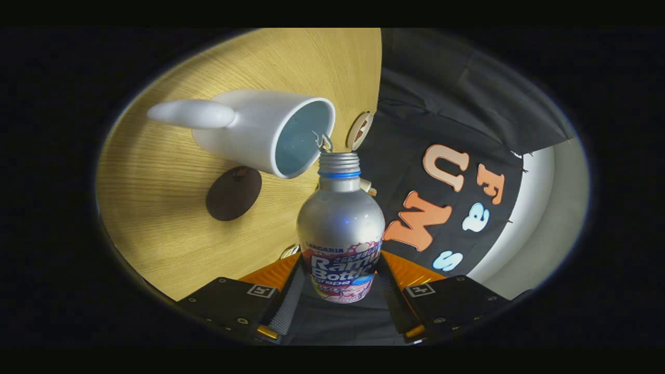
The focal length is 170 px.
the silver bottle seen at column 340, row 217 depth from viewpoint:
10.0 centimetres
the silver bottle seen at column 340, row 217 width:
6.0 centimetres
